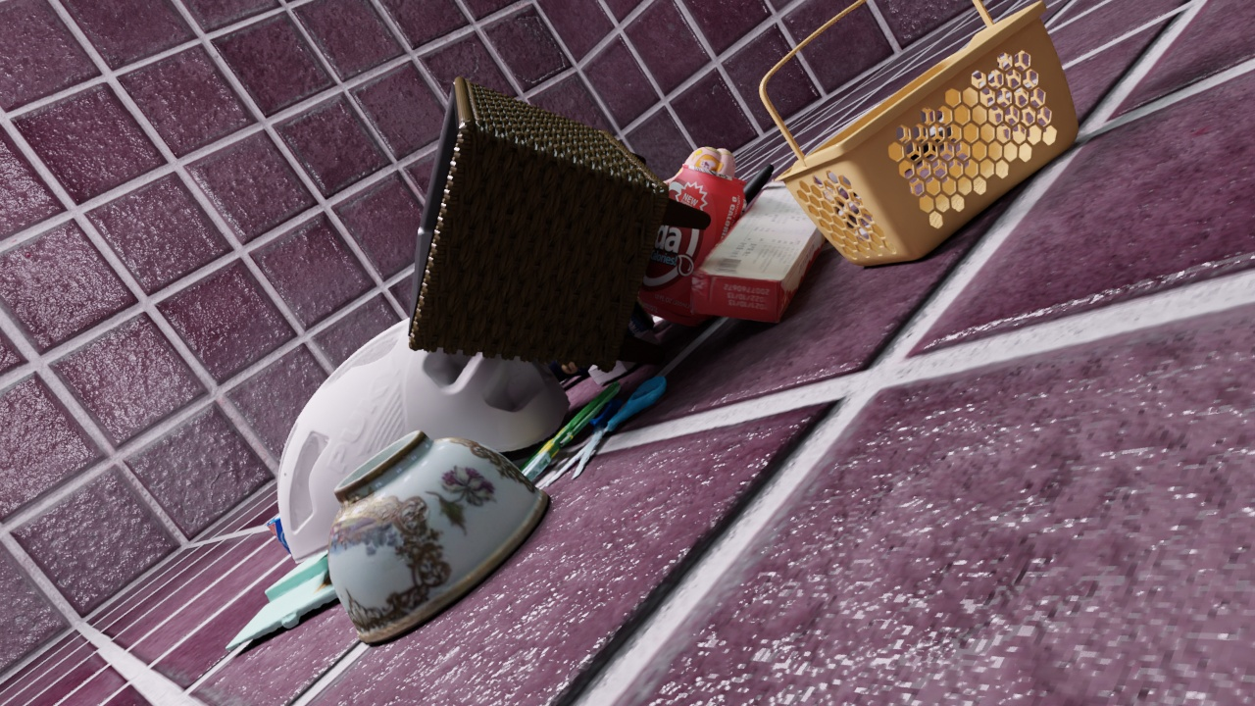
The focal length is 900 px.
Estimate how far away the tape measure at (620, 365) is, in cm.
90.1
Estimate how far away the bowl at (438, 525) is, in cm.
62.8
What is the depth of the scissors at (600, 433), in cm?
71.1
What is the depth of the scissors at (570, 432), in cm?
71.0
